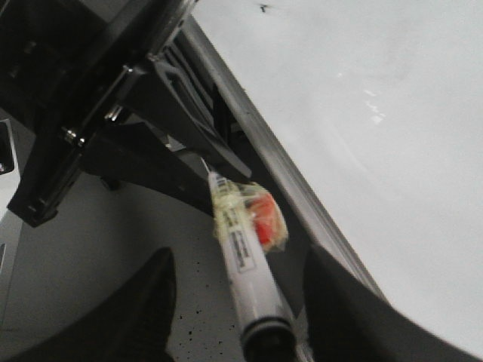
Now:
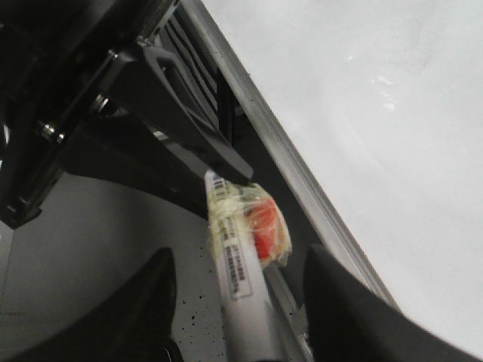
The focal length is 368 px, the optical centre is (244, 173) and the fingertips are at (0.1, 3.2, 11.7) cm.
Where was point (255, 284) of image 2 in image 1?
[256, 261]
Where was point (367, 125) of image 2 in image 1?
[354, 134]
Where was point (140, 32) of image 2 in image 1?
[150, 49]
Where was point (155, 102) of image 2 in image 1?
[165, 111]
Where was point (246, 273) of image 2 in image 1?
[250, 252]
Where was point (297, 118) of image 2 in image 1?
[290, 129]
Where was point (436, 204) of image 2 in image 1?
[419, 204]
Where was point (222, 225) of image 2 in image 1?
[226, 215]
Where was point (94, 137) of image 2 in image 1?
[112, 142]
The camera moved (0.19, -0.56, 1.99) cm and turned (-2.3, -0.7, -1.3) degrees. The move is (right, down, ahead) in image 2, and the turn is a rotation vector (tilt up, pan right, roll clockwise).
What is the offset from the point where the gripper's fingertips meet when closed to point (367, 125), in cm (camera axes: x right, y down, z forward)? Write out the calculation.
Same point in image 1: (354, 134)
Lens distortion: small
With the camera's turn undone = (354, 134) rotated by (2.3, 0.7, 1.3) degrees = (361, 121)
Parallax in x = 361 - 367 = -6 px, too small to triangulate
Depth by eye ≈ 24.1 cm
Right of the camera = (x - centre x) * depth / focal length = (367 - 244) * 24.1 / 368 = 8.1 cm
Down from the camera = (y - centre y) * depth / focal length = (125 - 173) * 24.1 / 368 = -3.1 cm
From the fingertips = (right, down, depth) - fingertips = (8.1, -3.1, 24.1) - (0.1, 3.2, 11.7) = (8.0, -6.3, 12.4) cm
Would closing now pinch that exact spot? no
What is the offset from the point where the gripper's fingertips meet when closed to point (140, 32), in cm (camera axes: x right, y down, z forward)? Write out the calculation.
Same point in image 1: (150, 49)
Lens distortion: small
With the camera's turn undone = (150, 49) rotated by (2.3, 0.7, 1.3) degrees = (156, 31)
Parallax in x = 156 - 140 = 16 px
Pixels from centre = 156 - 244 = -88 px
Depth = (focal length * move right - pixels from centre * move ahead) / parallax = (368 * 0.19 - (-88) * 1.99) / 16 = (69.92 - (-175.12)) / 16 = 245.04 / 16 = 15.3 cm
Right of the camera = (x - centre x) * depth / focal length = (140 - 244) * 15.3 / 368 = -4.3 cm
Down from the camera = (y - centre y) * depth / focal length = (32 - 173) * 15.3 / 368 = -5.9 cm
From the fingertips = (right, down, depth) - fingertips = (-4.3, -5.9, 15.3) - (0.1, 3.2, 11.7) = (-4.4, -9.1, 3.6) cm
Would closing now pinch that exact spot? no
